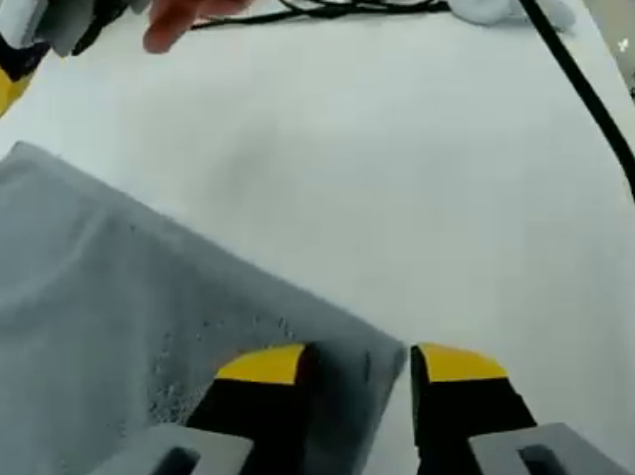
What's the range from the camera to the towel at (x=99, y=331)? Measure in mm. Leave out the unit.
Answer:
149
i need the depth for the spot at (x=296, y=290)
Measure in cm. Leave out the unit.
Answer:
15.1
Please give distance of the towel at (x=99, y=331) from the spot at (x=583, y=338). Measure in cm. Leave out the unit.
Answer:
21.9
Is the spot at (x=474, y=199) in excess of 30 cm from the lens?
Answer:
No
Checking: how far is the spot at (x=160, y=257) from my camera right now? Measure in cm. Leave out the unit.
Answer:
16.8
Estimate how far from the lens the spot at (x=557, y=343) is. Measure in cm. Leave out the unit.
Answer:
12.1
